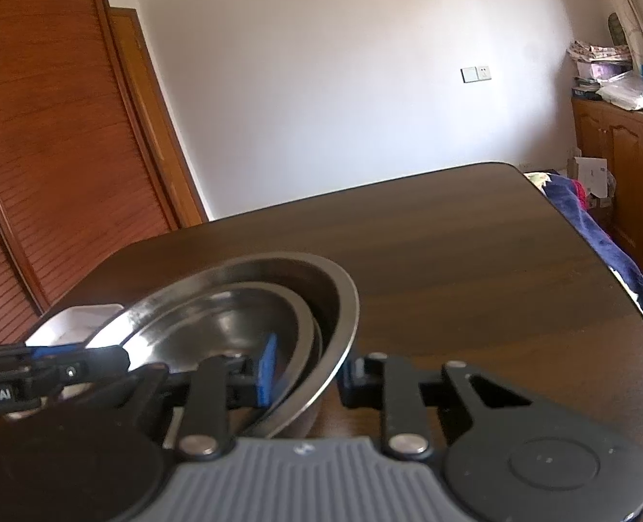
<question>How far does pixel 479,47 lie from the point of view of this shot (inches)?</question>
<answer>Maybe 61.4 in.</answer>
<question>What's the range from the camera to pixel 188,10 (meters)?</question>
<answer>Roughly 1.786 m from the viewpoint.</answer>
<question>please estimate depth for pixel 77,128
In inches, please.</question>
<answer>It's about 37.2 in away.</answer>
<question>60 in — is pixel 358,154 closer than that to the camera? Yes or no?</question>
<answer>no</answer>
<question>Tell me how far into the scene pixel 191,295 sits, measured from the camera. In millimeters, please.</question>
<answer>Depth: 194 mm.</answer>
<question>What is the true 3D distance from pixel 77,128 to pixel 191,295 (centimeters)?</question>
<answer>Estimated: 115.4 cm.</answer>
